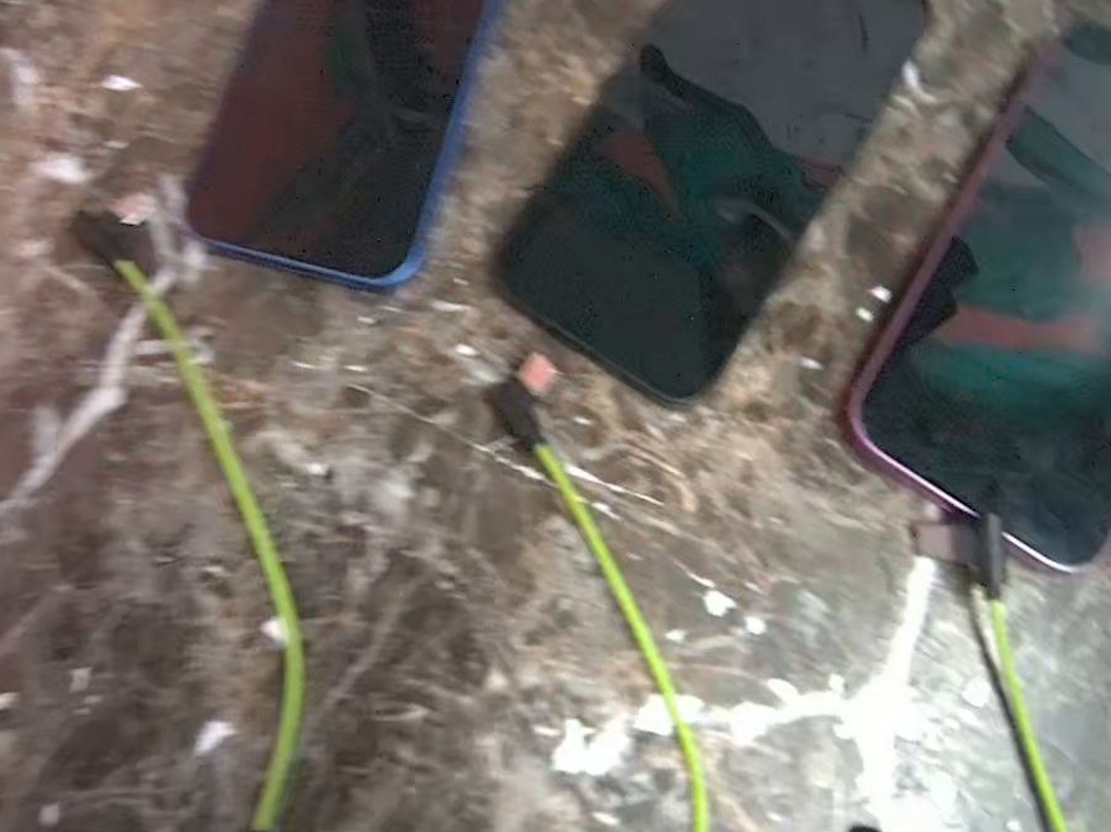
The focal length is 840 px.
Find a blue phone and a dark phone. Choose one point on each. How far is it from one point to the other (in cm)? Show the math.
Blue phone: pixel (338, 119), depth ≈ 24.5 cm
Dark phone: pixel (644, 253), depth ≈ 23.4 cm
Offset in the image plane ≈ 9.6 cm
Depth offset = 24.5 − 23.4 = 1.1 cm
Straight-line distance = √(offset in the image plane² + depth offset²) = √(9.6² + 1.1²) = 9.7 cm
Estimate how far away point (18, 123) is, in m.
0.254
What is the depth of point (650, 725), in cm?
20.5
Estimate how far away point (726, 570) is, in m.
0.216
